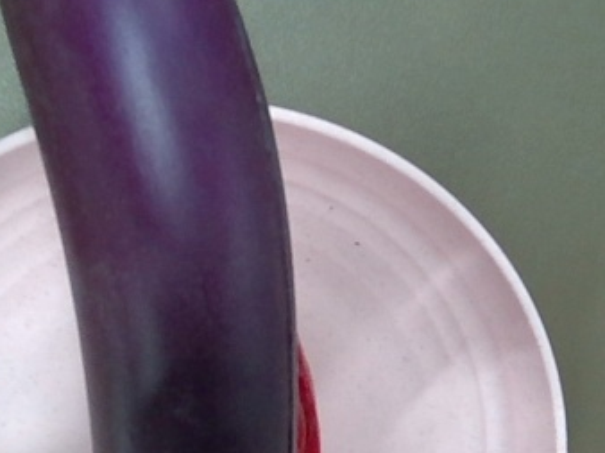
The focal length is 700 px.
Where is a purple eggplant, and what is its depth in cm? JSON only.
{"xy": [119, 6], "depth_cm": 9.1}
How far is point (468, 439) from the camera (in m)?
0.197
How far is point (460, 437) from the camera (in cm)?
19.7
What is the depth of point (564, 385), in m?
0.209
